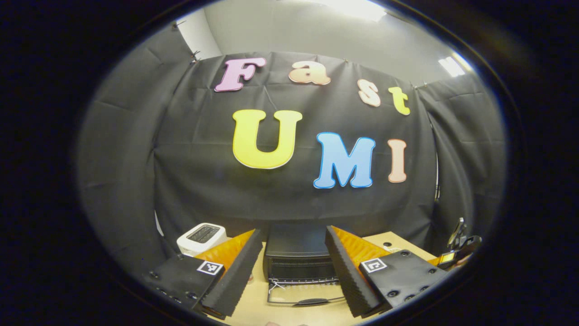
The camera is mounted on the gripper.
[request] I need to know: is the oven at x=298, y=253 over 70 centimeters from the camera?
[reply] No
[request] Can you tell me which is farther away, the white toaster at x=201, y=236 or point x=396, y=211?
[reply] Point x=396, y=211, by depth.
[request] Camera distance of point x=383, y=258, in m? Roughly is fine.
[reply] 0.06 meters from the camera.
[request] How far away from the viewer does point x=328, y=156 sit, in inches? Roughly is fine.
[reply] 28 inches.
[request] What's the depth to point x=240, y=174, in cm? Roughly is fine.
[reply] The camera is 67 centimeters from point x=240, y=174.
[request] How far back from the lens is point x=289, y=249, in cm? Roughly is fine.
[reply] That's 37 centimeters.
